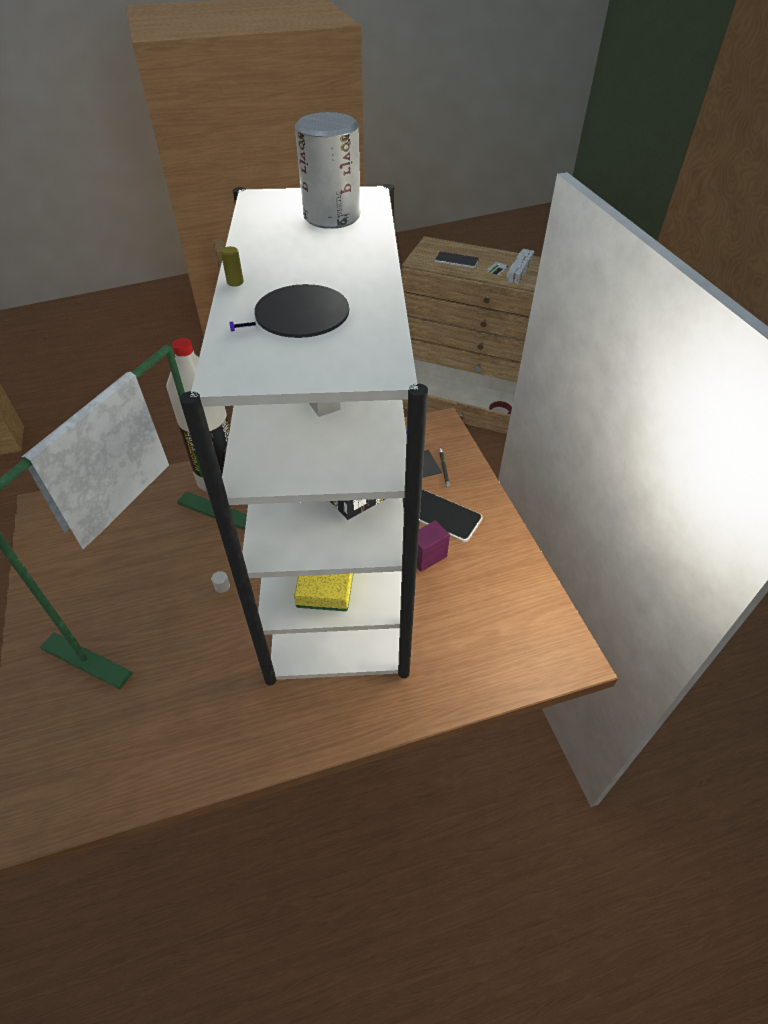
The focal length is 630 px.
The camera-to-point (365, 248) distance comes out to 75.8 cm.
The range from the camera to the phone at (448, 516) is 118.6 cm.
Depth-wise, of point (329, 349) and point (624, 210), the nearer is point (329, 349).
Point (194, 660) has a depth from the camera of 99.5 cm.
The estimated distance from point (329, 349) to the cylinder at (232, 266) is 16.4 cm.
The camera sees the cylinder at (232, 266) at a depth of 67.9 cm.
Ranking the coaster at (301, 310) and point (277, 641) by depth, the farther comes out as point (277, 641).
